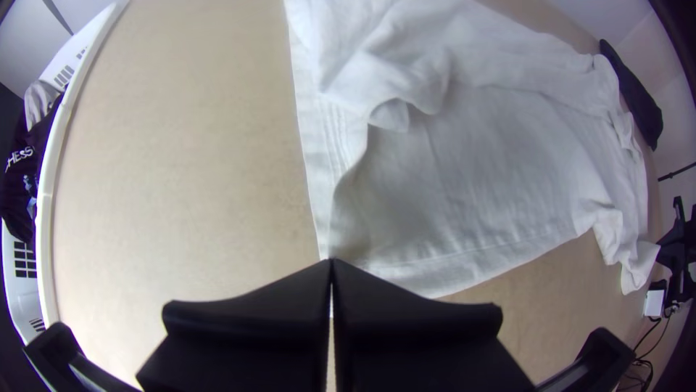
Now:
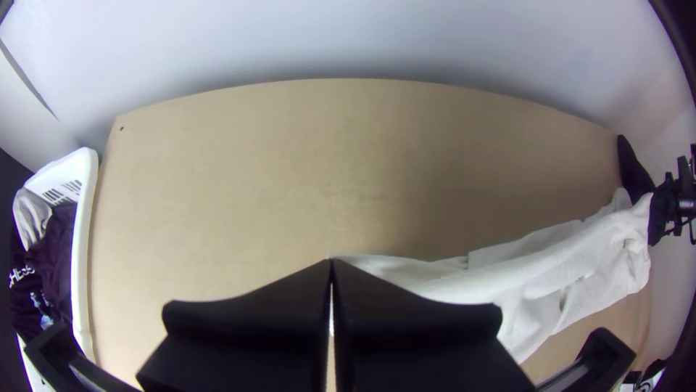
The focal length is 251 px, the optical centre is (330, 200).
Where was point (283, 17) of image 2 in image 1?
out of view
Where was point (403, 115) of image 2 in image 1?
out of view
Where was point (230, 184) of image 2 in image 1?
out of view
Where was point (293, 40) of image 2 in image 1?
out of view
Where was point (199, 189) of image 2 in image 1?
out of view
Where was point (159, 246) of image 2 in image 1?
[162, 18]
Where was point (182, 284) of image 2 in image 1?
[172, 28]
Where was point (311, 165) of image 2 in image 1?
out of view
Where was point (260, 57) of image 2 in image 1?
out of view
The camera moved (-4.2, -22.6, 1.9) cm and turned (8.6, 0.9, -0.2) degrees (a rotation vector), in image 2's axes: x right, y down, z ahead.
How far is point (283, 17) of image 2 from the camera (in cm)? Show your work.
Match in image 1: out of view, so can't triangulate
Depth ≈ 26.9 cm
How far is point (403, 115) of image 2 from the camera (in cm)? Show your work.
Match in image 1: out of view, so can't triangulate
Depth ≈ 24.5 cm
